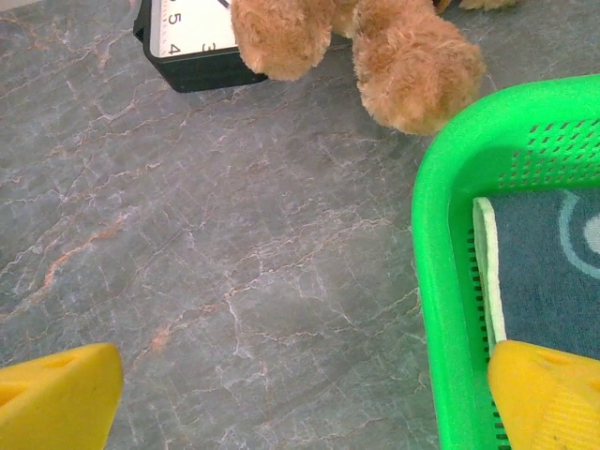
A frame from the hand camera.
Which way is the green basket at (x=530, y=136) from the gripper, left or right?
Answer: Relative to the end effector, the green basket at (x=530, y=136) falls on the right.
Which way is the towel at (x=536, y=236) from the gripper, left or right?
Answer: Relative to the end effector, the towel at (x=536, y=236) falls on the right.
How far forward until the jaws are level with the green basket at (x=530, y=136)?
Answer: The green basket at (x=530, y=136) lies ahead of the gripper tips, along the gripper axis, by 12.4 cm.
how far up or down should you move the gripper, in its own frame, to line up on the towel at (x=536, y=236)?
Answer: The up/down move of the end effector in its own frame that lines it up with the towel at (x=536, y=236) is 3.5 cm down.
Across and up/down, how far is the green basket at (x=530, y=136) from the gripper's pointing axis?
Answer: The sideways and vertical offset from the gripper's axis to the green basket at (x=530, y=136) is 11.9 cm right and 2.9 cm up.
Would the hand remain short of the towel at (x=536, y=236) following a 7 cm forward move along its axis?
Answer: yes
